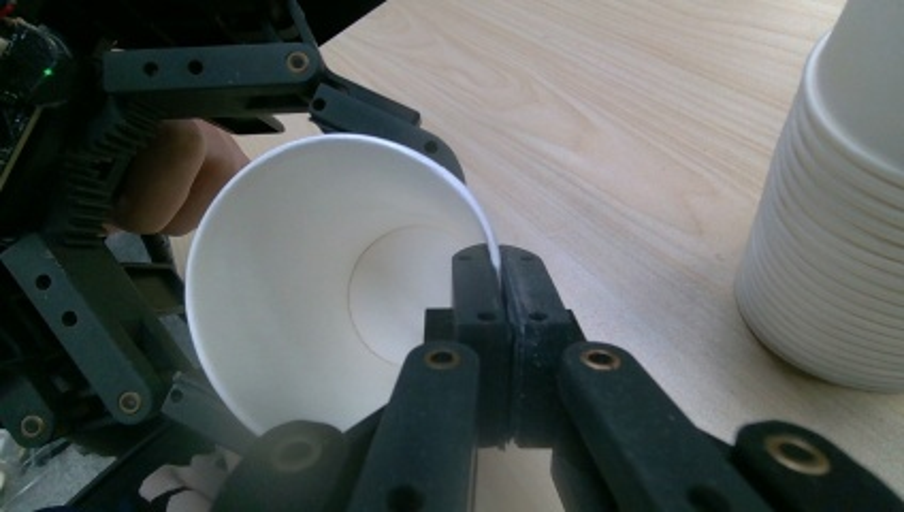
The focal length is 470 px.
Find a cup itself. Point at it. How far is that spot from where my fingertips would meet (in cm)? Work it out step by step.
Where the fingertips would meet: at (487, 282), depth: about 11.2 cm
Cup itself: at (340, 222), depth: about 11.5 cm
Forward = object depth - fingertip depth = 11.5 - 11.2 = 0.3 cm
Right of the fingertips: about -3.6 cm
Down from the fingertips: about -1.5 cm
Total distance = sqrt(forward^2 + right^2 + down^2) = sqrt(0.3^2 + (-3.6)^2 + (-1.5)^2) = 3.9 cm
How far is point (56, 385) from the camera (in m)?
0.111
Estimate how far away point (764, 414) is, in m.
0.162
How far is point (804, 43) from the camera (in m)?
0.246
